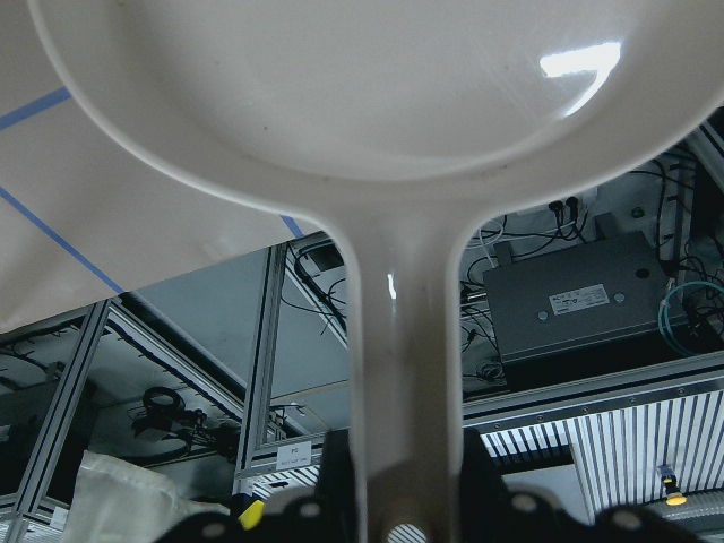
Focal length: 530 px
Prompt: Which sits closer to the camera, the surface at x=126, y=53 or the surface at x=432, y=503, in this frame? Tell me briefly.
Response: The surface at x=432, y=503.

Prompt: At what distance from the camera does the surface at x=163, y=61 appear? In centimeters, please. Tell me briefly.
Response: 17.2 centimeters, roughly.

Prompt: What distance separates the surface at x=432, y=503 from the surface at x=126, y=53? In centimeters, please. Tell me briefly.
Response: roughly 15.9 centimeters

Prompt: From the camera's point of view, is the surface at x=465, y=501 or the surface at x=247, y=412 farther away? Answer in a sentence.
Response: The surface at x=247, y=412 is the more distant one.

